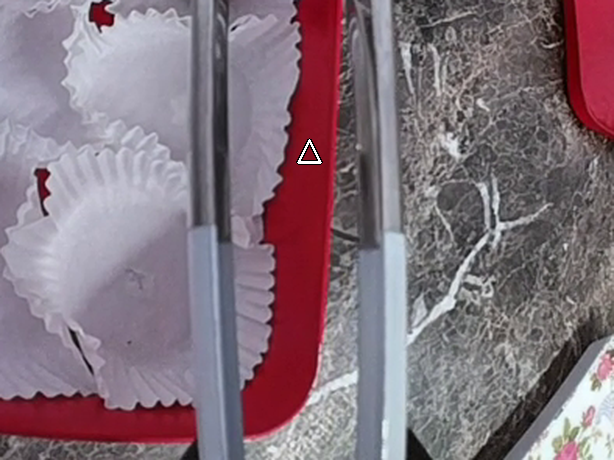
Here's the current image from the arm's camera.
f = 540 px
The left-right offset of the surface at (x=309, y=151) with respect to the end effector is 0.2cm to the right.
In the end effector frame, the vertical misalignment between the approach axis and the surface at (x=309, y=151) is 3.0cm up.
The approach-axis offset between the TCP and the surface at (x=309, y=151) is 7.7cm.
